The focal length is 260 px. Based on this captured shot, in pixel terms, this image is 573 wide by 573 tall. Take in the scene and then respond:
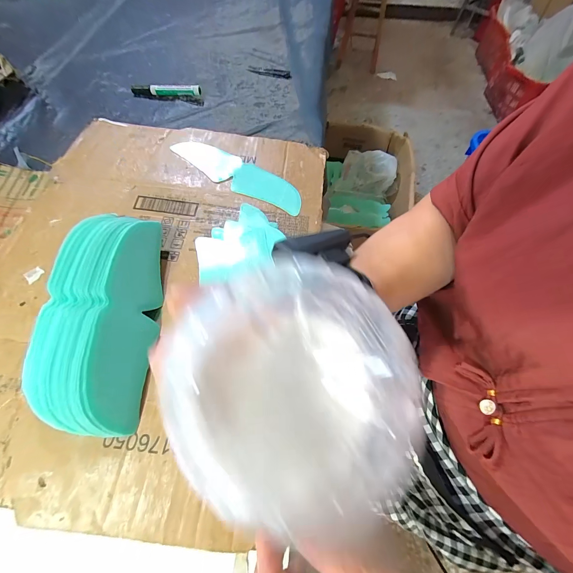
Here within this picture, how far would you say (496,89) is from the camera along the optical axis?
1549 mm

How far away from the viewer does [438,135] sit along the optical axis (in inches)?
59.82

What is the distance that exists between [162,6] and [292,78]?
48.8 cm

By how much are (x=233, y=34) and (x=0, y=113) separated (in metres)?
0.517

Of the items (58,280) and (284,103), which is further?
(284,103)

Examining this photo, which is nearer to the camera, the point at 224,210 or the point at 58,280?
the point at 58,280

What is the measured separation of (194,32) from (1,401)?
0.861 meters

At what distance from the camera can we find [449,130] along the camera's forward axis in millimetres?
1535

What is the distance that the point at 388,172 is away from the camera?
109.2cm

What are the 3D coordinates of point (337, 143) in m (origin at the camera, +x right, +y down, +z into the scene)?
(0.224, -0.627, 1.157)

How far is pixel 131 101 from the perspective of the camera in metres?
0.529

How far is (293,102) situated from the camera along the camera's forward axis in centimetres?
52.1

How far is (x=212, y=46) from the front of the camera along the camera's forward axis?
0.614 m

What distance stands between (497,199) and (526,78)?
1832 mm

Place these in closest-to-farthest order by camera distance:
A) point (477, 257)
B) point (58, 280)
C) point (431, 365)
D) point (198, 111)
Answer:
point (477, 257)
point (431, 365)
point (58, 280)
point (198, 111)

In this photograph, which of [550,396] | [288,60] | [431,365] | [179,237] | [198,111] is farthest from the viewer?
[288,60]

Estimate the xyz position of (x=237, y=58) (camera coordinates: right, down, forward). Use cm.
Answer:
(-10.8, -50.5, 58.5)

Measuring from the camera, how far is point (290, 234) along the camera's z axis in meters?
0.374

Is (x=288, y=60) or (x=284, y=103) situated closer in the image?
(x=284, y=103)

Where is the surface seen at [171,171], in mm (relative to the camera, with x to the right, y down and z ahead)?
(-176, -176, 406)

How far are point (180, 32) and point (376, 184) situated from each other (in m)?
0.805

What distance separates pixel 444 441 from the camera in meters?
0.264

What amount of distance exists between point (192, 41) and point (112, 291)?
0.690m
